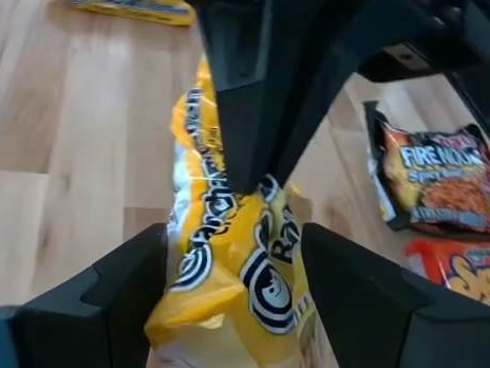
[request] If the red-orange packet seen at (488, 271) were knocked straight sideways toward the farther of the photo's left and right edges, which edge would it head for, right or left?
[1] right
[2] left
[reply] [2] left
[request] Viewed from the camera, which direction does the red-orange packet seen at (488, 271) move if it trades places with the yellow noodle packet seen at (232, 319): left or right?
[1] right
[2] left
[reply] [2] left
